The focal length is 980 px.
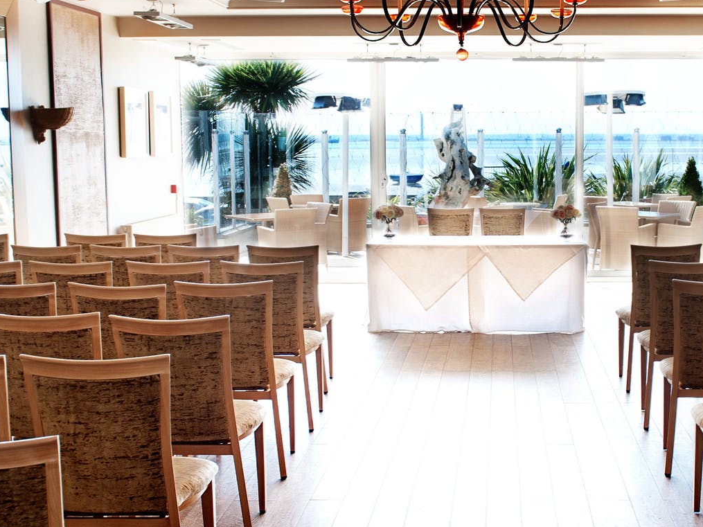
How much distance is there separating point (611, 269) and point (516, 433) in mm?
6585

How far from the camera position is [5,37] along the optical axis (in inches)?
334

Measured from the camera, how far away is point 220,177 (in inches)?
509

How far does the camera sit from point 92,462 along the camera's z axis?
3040 millimetres

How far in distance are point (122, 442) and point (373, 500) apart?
64.1 inches

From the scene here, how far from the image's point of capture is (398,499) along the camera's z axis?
170 inches

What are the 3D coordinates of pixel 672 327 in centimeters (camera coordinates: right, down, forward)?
(169, 34, 499)

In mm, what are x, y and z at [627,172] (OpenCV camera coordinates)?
(3554, -1174, 12282)

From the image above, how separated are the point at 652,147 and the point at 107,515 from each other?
416 inches

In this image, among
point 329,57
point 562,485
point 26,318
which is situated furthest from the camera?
point 329,57

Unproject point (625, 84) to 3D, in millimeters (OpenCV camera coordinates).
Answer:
(3449, -2261, 12079)

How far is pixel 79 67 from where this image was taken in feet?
31.5

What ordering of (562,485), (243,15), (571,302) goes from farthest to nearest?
(243,15) > (571,302) > (562,485)

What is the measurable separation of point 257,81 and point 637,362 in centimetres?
741

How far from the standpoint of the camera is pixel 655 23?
9790mm

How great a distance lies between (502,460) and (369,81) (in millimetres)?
8290

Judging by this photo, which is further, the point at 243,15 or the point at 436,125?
the point at 436,125

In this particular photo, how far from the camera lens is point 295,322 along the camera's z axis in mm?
5422

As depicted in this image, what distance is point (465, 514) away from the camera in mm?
4085

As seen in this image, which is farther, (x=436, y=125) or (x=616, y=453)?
(x=436, y=125)

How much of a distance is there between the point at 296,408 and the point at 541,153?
24.0 ft

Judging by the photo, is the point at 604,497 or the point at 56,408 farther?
the point at 604,497

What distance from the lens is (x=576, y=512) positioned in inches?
160
